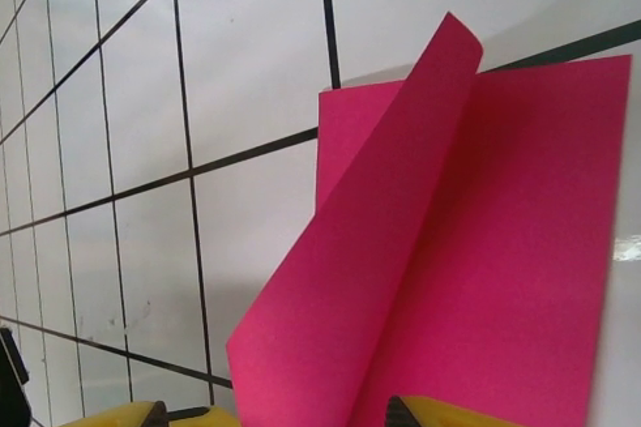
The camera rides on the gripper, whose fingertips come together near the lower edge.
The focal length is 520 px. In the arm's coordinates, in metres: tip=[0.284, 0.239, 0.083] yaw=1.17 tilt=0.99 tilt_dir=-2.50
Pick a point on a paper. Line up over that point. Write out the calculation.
Paper: pixel (441, 276)
Going straight down, the gripper lands at: (484, 358)
Error right in the picture ≈ -0.012 m
Error up in the picture ≈ 0.021 m
Picture right, in the arm's axes = (cos(yaw), sin(yaw)) = (cos(1.17), sin(1.17)) = (0.390, 0.921)
Picture up, in the arm's axes = (-sin(yaw), cos(yaw)) = (-0.921, 0.390)
Move = error right × picture right + error up × picture up = -0.012 × (0.390, 0.921) + 0.021 × (-0.921, 0.390) = (-0.024, -0.003) m
New position = tip + move = (0.284, 0.239) + (-0.024, -0.003) = (0.260, 0.236) m
Length of the move = √((-0.024)² + (-0.003)²) = 0.024 m
Lined up already (within 0.02 m)? 0.024 ≥ 0.02, so no
